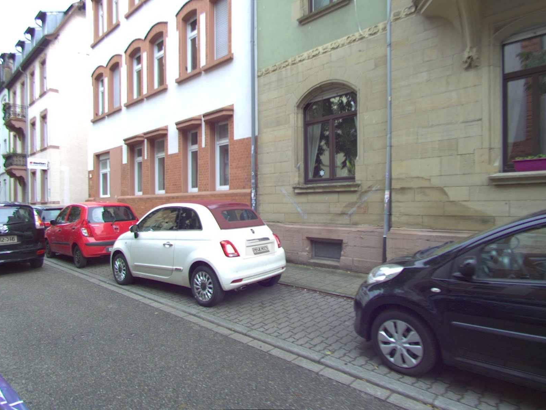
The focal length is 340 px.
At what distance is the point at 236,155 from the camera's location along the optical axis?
9.02 metres

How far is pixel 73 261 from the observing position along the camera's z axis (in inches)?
311

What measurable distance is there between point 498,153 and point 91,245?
804 cm

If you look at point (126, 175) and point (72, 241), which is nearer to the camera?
point (72, 241)

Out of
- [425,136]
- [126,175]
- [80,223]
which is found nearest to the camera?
[425,136]

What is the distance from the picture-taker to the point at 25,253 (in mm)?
6915

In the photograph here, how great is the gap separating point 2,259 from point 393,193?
7.72 metres

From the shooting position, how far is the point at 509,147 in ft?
16.9

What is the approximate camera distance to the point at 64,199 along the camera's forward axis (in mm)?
20852

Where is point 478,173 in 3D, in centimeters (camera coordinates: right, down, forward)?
(305, -45, 520)

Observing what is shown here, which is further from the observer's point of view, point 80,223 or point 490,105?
point 80,223

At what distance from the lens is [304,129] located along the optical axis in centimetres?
789

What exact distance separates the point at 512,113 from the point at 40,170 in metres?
23.2

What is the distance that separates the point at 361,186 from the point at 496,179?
2208 mm

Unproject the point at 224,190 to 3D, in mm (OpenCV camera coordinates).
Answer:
(-1349, -377, 9313)

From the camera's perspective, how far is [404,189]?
595cm

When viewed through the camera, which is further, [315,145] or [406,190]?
[315,145]

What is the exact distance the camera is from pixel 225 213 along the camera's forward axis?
511 centimetres

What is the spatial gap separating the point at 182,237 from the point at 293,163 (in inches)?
139

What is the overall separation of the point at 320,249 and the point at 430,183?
266cm

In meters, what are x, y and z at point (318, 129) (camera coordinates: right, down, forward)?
(1.08, -1.73, 8.11)

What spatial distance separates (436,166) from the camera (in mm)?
5587

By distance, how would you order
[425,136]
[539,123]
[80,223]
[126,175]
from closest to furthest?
1. [539,123]
2. [425,136]
3. [80,223]
4. [126,175]
